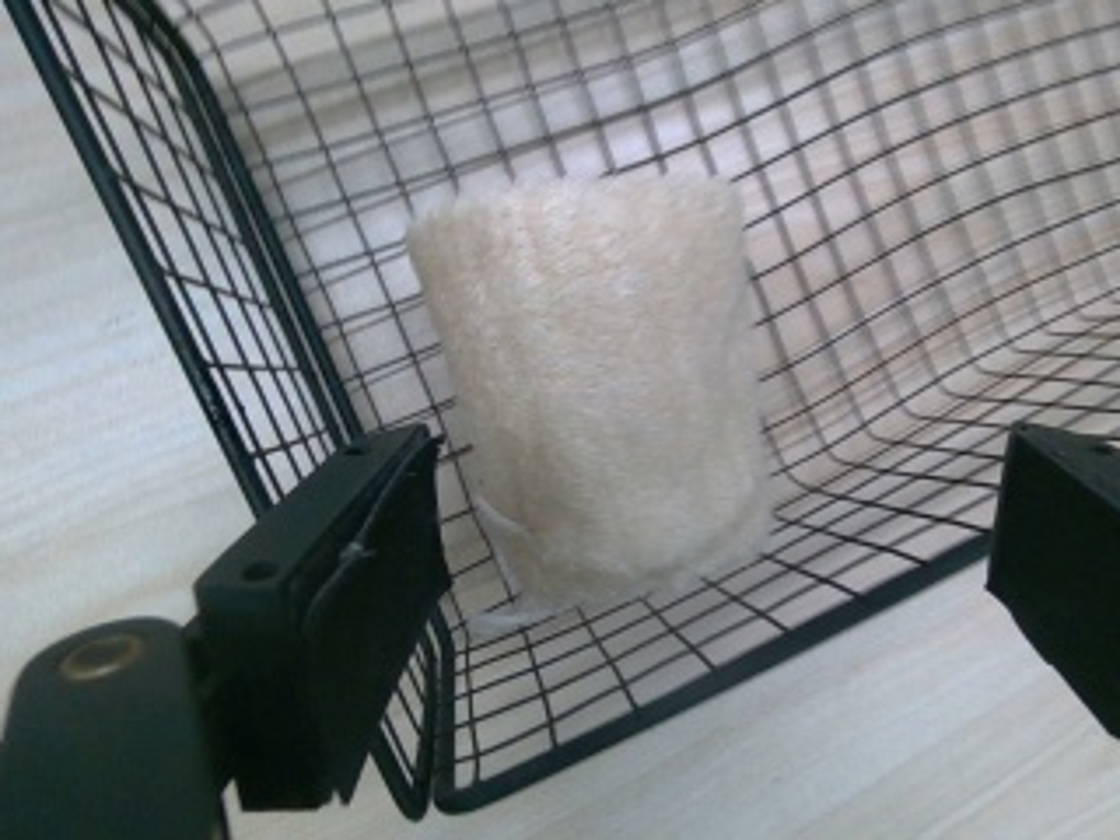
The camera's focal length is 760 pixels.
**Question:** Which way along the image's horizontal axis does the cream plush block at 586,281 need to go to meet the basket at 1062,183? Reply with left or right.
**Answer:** Right

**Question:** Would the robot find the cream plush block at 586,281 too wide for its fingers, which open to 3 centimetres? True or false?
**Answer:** True

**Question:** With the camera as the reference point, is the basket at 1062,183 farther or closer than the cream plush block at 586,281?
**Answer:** Farther

